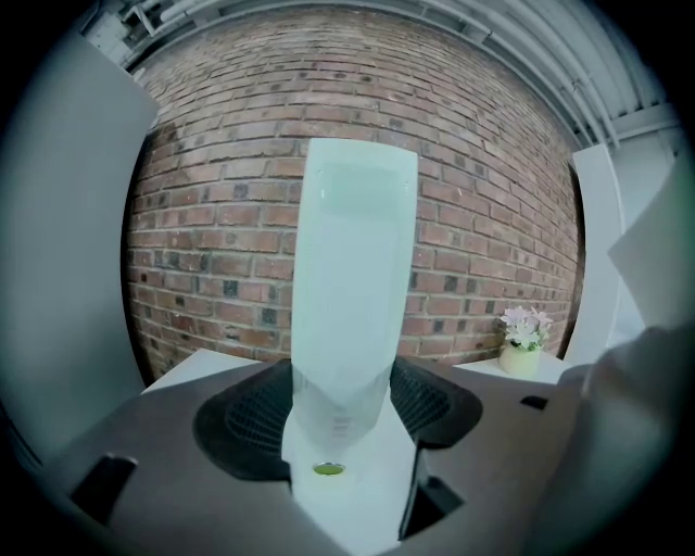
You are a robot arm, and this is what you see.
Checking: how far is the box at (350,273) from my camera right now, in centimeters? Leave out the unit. 6.9
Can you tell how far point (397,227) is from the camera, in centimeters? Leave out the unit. 6.8
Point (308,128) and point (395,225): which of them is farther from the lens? point (308,128)
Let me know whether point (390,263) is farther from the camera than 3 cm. yes
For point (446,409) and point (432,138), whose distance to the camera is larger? point (432,138)
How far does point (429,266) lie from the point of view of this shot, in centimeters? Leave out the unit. 37.9
